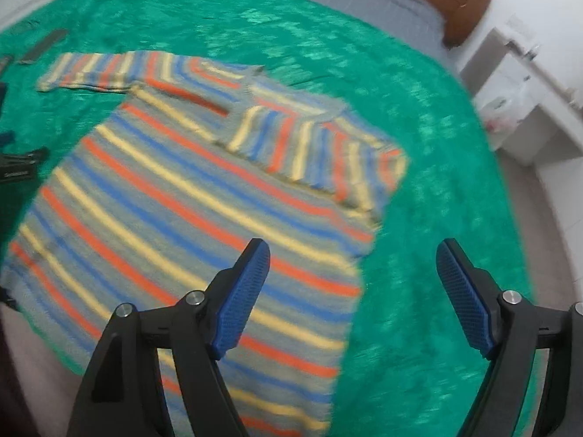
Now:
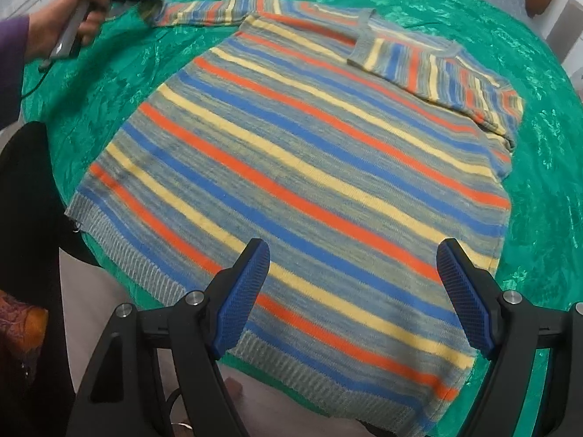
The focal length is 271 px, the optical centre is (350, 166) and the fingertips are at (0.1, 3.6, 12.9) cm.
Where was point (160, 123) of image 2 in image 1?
[57, 210]
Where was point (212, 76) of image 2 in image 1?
[96, 160]
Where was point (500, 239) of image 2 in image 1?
[347, 324]
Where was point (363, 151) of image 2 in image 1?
[214, 246]
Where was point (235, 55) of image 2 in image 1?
[116, 134]
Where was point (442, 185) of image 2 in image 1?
[286, 276]
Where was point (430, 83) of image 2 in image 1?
[296, 158]
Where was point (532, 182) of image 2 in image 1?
[398, 255]
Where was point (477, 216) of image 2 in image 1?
[320, 304]
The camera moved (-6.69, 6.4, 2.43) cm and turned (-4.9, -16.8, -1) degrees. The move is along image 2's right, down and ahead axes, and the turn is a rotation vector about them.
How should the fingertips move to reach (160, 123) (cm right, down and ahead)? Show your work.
Same point in image 1: (57, 210)
Lens distortion: too large to triangulate
Estimated depth ~ 20.4 cm
Right of the camera ~ -17.7 cm
Down from the camera ~ -4.0 cm
Offset = (right, down, depth) - fingertips = (-17.7, -4.0, 20.4) - (0.1, 3.6, 12.9) = (-17.8, -7.6, 7.5) cm
Between the fingers? no
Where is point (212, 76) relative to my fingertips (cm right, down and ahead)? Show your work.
Same point in image 1: (96, 160)
Lens distortion: too large to triangulate
Estimated depth ~ 24.7 cm
Right of the camera ~ -14.6 cm
Down from the camera ~ -9.6 cm
Offset = (right, down, depth) - fingertips = (-14.6, -9.6, 24.7) - (0.1, 3.6, 12.9) = (-14.7, -13.2, 11.8) cm
Between the fingers? no
